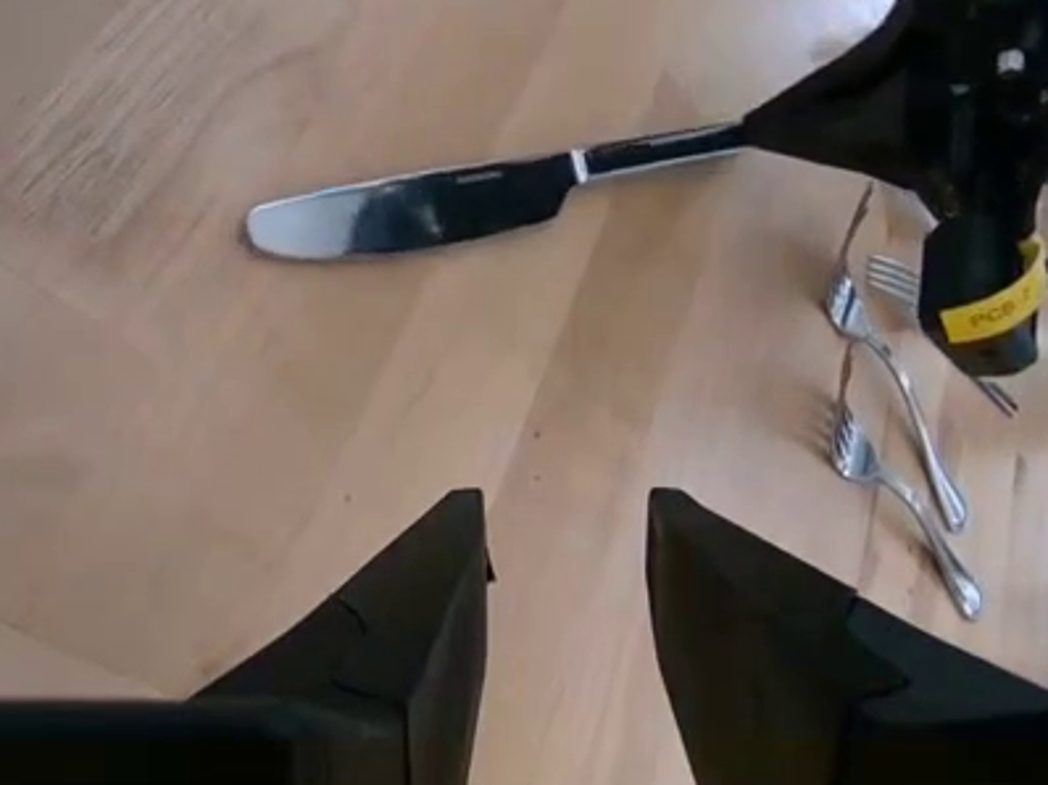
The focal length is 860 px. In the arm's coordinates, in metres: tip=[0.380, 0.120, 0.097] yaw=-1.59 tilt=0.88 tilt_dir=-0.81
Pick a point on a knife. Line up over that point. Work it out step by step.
Knife: pixel (459, 204)
Where the gripper would land: (242, 548)
Gap right in the picture ≈ 0.054 m
Gap up in the picture ≈ 0.093 m
Picture right, in the arm's axes = (cos(yaw), sin(yaw)) = (cos(-1.59), sin(-1.59)) = (-0.019, -1.000)
Picture up, in the arm's axes = (-sin(yaw), cos(yaw)) = (1.000, -0.019)
Move = gap right * picture right + gap up * picture up = 0.054 * (-0.019, -1.000) + 0.093 * (1.000, -0.019) = (0.092, -0.056) m
Goal = tip + move = (0.380, 0.120) + (0.092, -0.056) = (0.472, 0.064) m
Length of the move = sqrt(0.092^2 + (-0.056)^2) = 0.108 m
Already lined up (within 0.02 m)? 0.108 >= 0.02, so no
